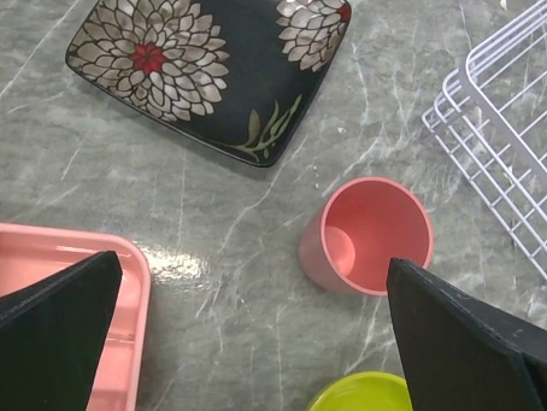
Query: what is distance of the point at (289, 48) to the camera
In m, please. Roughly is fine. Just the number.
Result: 0.43
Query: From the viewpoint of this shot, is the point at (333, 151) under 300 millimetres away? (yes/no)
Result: no
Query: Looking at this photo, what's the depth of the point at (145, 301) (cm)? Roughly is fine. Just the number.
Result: 29
